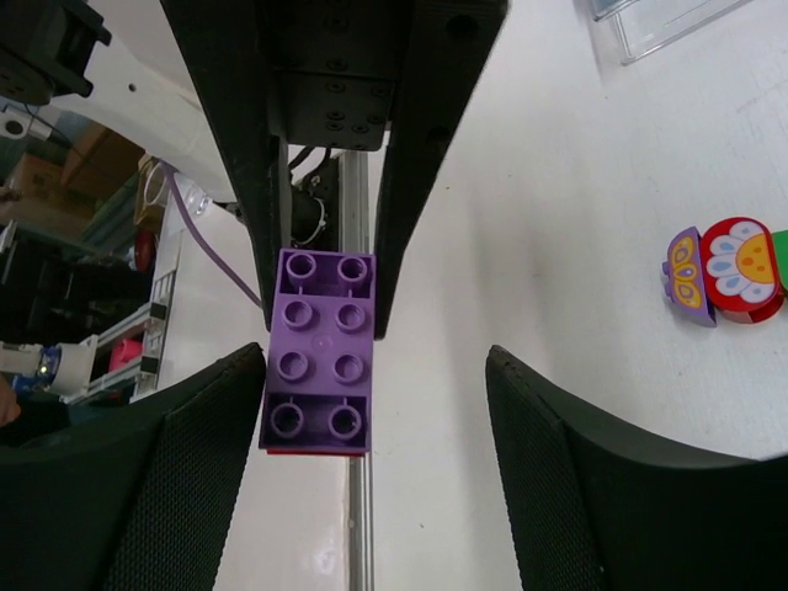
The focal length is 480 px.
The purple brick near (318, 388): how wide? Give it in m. I'd estimate 0.031 m.
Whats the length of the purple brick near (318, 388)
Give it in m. It's 0.064 m long.
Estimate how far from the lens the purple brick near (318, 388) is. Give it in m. 0.142 m from the camera.
